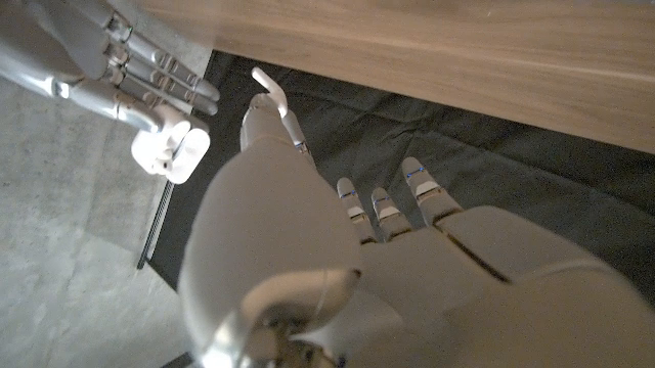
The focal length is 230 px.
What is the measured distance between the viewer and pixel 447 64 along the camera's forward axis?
0.32 meters

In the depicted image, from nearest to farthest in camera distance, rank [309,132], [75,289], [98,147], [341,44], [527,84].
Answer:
[527,84], [341,44], [309,132], [98,147], [75,289]

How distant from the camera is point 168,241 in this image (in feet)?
2.94

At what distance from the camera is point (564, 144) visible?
1.240 feet

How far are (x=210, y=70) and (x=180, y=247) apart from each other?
613 millimetres

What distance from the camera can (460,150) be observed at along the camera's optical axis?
17.59 inches

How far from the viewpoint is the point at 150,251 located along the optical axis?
955 mm

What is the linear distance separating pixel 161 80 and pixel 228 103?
1.814ft

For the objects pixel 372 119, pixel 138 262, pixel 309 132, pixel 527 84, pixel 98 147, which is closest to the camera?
pixel 527 84

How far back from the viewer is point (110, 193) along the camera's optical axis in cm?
78.9

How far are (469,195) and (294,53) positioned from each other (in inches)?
18.32

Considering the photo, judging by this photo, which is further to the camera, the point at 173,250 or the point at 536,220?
the point at 173,250

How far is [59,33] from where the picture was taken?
0.20m

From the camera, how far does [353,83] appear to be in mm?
540

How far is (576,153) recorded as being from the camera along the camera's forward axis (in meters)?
0.37

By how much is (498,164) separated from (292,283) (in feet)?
1.65

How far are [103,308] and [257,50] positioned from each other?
1.09m

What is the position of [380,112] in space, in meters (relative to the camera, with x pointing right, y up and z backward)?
(0.131, 0.160, -0.515)

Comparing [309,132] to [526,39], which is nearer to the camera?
[526,39]

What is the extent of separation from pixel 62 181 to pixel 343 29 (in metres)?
0.90

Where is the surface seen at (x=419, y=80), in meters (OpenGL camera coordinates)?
(0.168, 0.176, -0.397)

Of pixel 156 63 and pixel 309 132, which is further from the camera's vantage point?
pixel 309 132

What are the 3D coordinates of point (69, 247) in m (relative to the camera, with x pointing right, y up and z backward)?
(-0.836, -0.176, -0.752)
